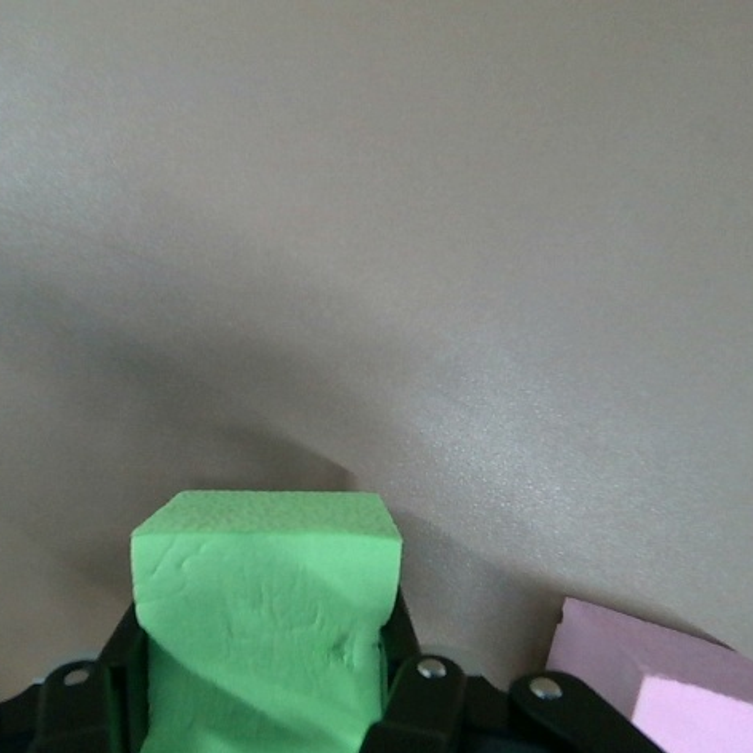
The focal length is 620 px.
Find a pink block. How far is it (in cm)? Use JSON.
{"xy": [710, 705], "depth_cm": 14.7}
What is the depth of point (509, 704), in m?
0.108
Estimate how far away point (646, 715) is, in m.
0.148
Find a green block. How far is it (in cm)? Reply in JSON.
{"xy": [267, 589], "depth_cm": 13.2}
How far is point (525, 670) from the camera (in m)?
0.207
